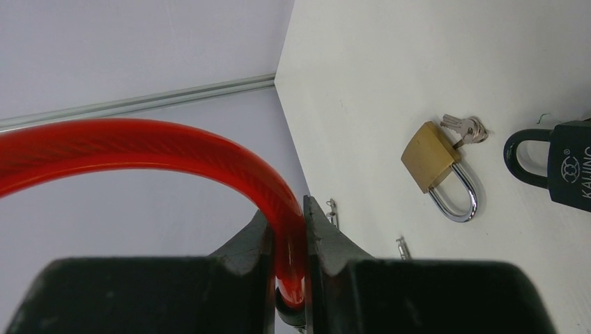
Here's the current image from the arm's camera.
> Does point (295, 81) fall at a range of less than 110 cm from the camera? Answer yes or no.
Yes
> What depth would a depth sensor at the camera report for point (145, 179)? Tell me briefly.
Estimated at 75.1 cm.
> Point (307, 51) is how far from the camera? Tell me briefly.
Approximately 58.2 cm.
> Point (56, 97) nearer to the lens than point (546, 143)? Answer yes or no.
No
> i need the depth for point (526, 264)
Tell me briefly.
The depth is 25.1 cm.
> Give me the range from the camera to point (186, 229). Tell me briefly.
I'd estimate 74.0 cm.
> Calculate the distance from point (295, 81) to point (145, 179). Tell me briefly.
approx 44.4 cm
